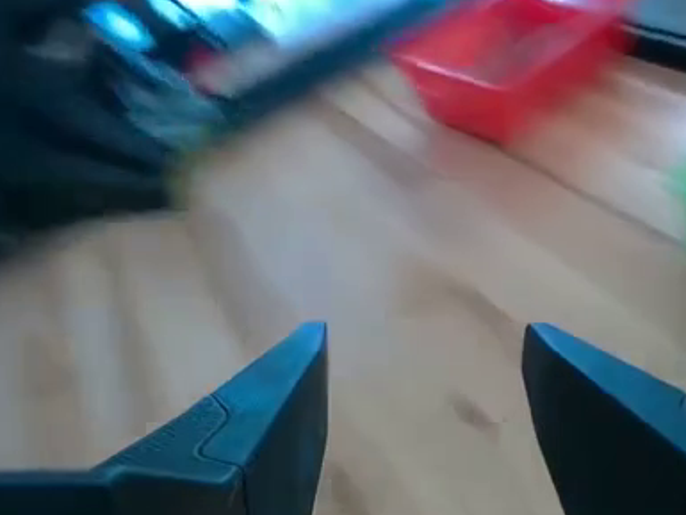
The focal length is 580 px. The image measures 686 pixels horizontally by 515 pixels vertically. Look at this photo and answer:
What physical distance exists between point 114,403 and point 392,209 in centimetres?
20.9

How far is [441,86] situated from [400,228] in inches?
4.45

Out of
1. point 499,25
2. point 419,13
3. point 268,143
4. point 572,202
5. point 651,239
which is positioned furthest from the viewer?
point 419,13

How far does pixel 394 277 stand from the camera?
1.132ft

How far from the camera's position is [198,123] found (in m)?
0.561

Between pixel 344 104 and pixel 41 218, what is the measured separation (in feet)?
1.042

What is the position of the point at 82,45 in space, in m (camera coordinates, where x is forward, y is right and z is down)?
(0.322, -0.139, -0.114)

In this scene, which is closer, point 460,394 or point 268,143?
point 460,394

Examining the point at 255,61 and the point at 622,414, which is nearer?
the point at 622,414

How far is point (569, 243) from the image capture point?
1.042ft

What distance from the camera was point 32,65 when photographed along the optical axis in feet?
0.929

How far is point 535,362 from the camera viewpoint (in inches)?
3.90

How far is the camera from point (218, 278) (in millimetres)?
403

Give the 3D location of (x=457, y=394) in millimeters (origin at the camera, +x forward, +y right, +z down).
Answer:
(273, 54, 65)

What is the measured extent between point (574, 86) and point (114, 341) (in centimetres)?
36.0

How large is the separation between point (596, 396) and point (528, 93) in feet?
1.108

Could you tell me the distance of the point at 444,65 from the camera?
0.452 metres

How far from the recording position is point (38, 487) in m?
0.035

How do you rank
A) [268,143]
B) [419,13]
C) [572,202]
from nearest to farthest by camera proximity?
1. [572,202]
2. [268,143]
3. [419,13]

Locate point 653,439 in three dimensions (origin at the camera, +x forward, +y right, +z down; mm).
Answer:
(65, 36, 21)

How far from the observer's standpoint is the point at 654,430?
0.065 meters

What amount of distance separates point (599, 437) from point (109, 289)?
0.413 metres
